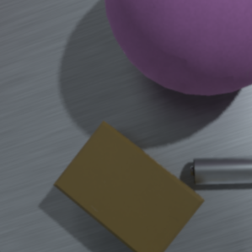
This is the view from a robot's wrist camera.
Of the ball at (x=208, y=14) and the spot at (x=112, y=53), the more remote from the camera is the spot at (x=112, y=53).
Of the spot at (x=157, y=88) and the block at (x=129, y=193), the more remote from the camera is the spot at (x=157, y=88).
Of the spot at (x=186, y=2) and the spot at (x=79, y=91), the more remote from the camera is the spot at (x=79, y=91).
